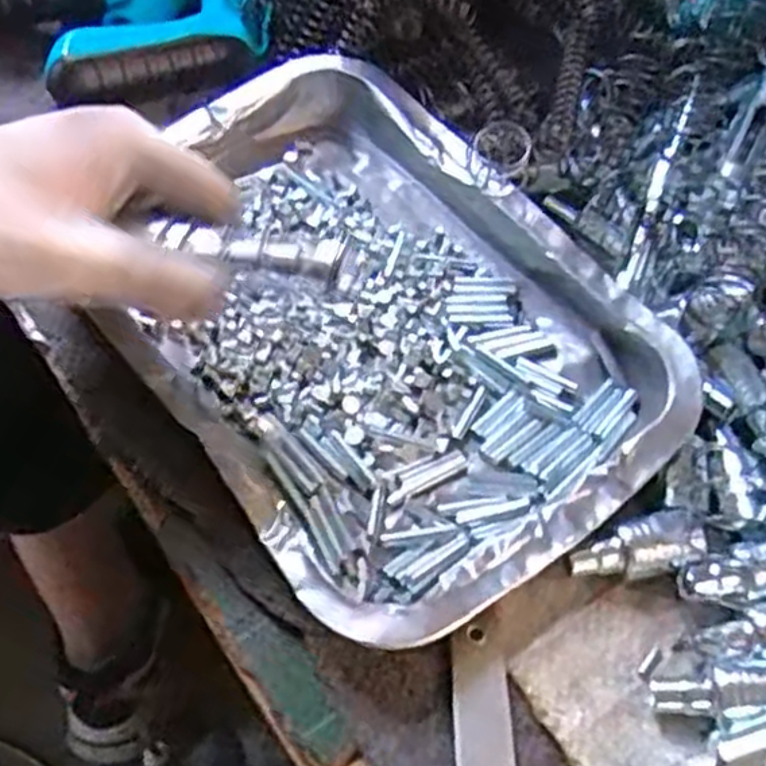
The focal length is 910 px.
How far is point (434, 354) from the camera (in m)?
0.37
